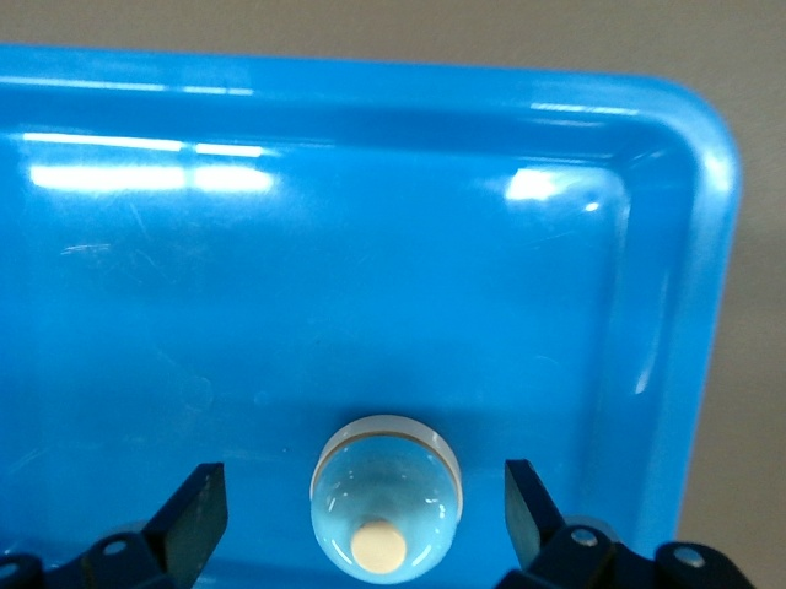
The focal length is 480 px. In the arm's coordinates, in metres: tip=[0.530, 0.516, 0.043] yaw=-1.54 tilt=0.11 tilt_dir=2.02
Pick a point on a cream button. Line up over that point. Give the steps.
Cream button: pixel (378, 550)
Spot straight below the gripper: (372, 443)
Gap right in the picture ≈ 0.004 m
Gap up in the picture ≈ -0.030 m
Picture right, in the arm's axes = (cos(yaw), sin(yaw)) = (cos(-1.54), sin(-1.54)) = (0.031, -1.000)
Picture up, in the arm's axes = (-sin(yaw), cos(yaw)) = (1.000, 0.031)
Move = gap right × picture right + gap up × picture up = 0.004 × (0.031, -1.000) + (-0.030) × (1.000, 0.031) = (-0.030, -0.005) m
Target = tip + move = (0.530, 0.516) + (-0.030, -0.005) = (0.500, 0.511) m
Length of the move = √((-0.030)² + (-0.005)²) = 0.030 m
Lined up to begin with (within 0.02 m)? 0.030 ≥ 0.02, so no
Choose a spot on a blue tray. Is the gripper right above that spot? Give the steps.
Blue tray: pixel (708, 246)
Spot straight below the gripper: (372, 443)
Gap right in the picture ≈ 0.112 m
Gap up in the picture ≈ 0.076 m
Picture right, in the arm's axes = (cos(yaw), sin(yaw)) = (cos(-1.54), sin(-1.54)) = (0.031, -1.000)
Picture up, in the arm's axes = (-sin(yaw), cos(yaw)) = (1.000, 0.031)
Move = gap right × picture right + gap up × picture up = 0.112 × (0.031, -1.000) + 0.076 × (1.000, 0.031) = (0.079, -0.110) m
Target = tip + move = (0.530, 0.516) + (0.079, -0.110) = (0.609, 0.406) m
Length of the move = √(0.079² + (-0.110)²) = 0.135 m
Lined up (within 0.02 m)? 0.135 ≥ 0.02, so no
